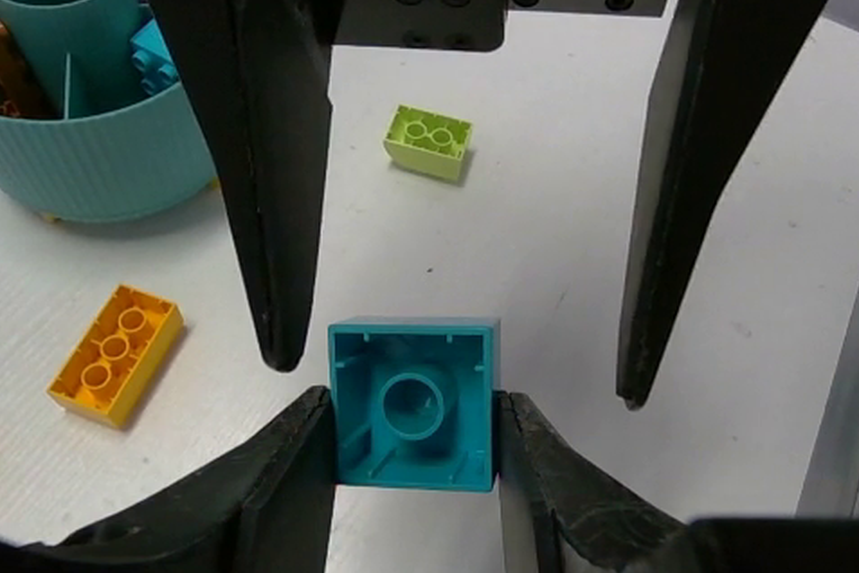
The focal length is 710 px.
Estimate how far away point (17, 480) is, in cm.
32.4
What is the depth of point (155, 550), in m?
0.066
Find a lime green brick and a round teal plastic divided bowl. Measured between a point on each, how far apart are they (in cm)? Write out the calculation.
Lime green brick: pixel (427, 141), depth ≈ 42.3 cm
Round teal plastic divided bowl: pixel (119, 157), depth ≈ 33.1 cm
Offset across the image ≈ 14.6 cm
Depth offset = 42.3 − 33.1 = 9.2 cm
Straight-line distance = √(offset across the image² + depth offset²) = √(14.6² + 9.2²) = 17.3 cm
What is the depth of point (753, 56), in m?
0.102
